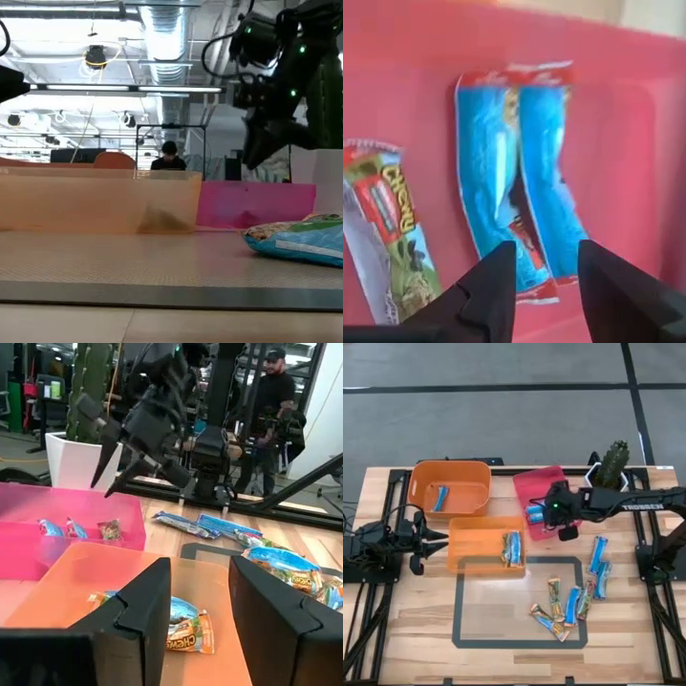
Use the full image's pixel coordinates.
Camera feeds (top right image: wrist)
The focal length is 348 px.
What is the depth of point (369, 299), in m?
0.16
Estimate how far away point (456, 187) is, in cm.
19.7
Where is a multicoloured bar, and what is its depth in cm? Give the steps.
Position in the image: (382, 240)
Opposite edges: (345, 240), (415, 214)
Size in the image = sqrt((415 - 345)^2 + (240 - 214)^2) = 75 px
True size ≈ 3.3 cm
Distance from the camera = focal length * true size / size in the image = 348 * 3.3 / 75 = 15.3 cm
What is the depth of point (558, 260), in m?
0.21
